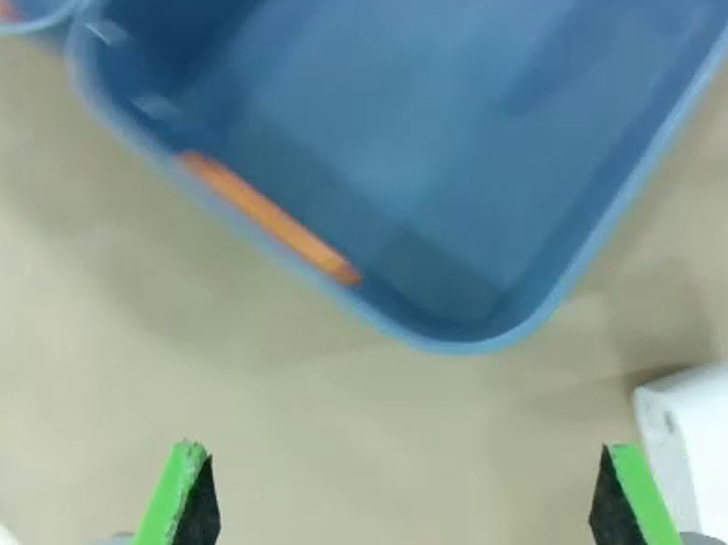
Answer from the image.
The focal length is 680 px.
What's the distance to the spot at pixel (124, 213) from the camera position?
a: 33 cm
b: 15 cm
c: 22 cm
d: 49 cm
a
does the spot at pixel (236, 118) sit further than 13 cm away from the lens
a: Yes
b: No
a
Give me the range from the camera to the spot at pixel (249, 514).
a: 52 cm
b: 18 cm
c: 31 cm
c
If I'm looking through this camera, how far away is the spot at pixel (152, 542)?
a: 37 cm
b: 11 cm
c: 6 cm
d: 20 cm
b
